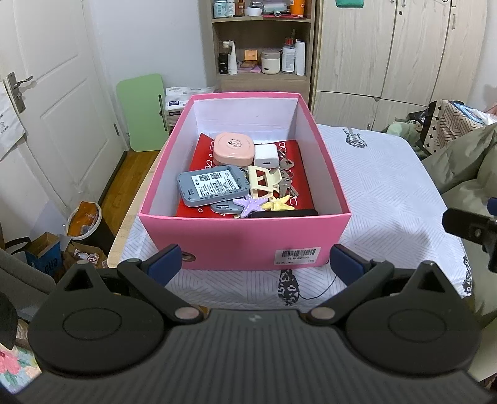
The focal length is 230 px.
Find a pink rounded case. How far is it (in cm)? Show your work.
Location: (234, 149)
Edges: (213, 148), (254, 151)
Apparent size = √((254 - 213)² + (151 - 148)²) = 41 px
Actual size ≈ 7.4 cm
Depth = focal length × actual size / apparent size = 230 × 7.4 / 41 = 41.5 cm
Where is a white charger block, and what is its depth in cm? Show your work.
Location: (266, 155)
Edges: (254, 156), (278, 156)
Apparent size = 278 - 254 = 24 px
Actual size ≈ 4.3 cm
Depth = focal length × actual size / apparent size = 230 × 4.3 / 24 = 41.2 cm
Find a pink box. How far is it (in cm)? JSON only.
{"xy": [245, 236], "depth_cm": 22.5}
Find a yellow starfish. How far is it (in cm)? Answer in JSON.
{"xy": [278, 204], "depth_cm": 33.7}
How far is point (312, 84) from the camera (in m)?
1.06
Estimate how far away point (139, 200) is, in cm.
37.2
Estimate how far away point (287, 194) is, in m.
0.37
